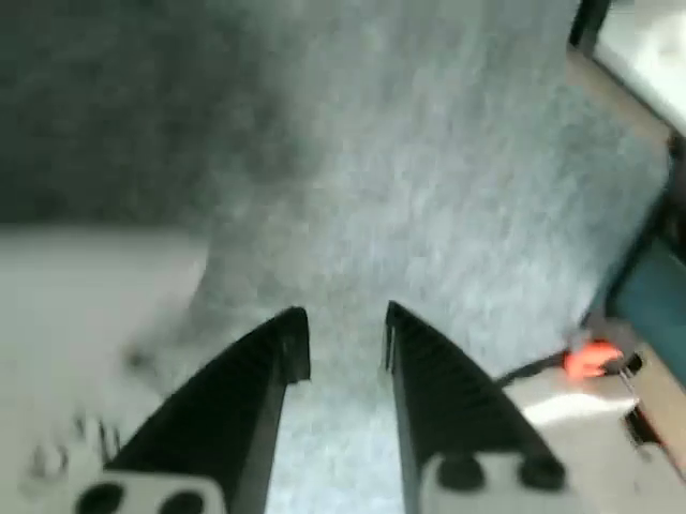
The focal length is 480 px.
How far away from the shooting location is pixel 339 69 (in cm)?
12.0

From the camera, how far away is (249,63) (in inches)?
4.60

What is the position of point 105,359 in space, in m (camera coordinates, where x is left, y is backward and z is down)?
(0.084, -0.173, 0.036)

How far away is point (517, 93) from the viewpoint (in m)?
0.132

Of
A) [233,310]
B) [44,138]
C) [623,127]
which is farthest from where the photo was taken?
[233,310]

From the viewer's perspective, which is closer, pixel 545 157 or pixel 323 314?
pixel 545 157

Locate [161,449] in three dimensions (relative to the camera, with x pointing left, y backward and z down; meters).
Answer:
(0.031, -0.084, 0.033)

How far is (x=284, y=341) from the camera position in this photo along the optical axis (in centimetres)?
12.4

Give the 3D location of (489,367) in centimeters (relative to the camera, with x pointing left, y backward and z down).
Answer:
(-6.4, -21.1, 4.8)

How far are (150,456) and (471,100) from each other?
4.46 inches

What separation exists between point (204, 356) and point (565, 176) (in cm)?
13.9

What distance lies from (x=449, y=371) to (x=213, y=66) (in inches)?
3.56

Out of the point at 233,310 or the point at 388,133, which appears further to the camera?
the point at 233,310

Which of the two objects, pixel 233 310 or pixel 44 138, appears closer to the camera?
pixel 44 138

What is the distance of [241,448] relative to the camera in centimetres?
8.7

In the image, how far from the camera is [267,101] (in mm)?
123

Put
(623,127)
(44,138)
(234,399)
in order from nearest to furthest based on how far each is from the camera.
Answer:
1. (234,399)
2. (44,138)
3. (623,127)

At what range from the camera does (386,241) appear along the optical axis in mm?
159

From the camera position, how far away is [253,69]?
4.64 inches

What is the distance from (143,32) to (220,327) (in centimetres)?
9.7

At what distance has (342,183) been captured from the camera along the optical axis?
14.1cm

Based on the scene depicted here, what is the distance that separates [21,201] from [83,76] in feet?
0.136

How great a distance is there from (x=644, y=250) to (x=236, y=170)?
0.150m
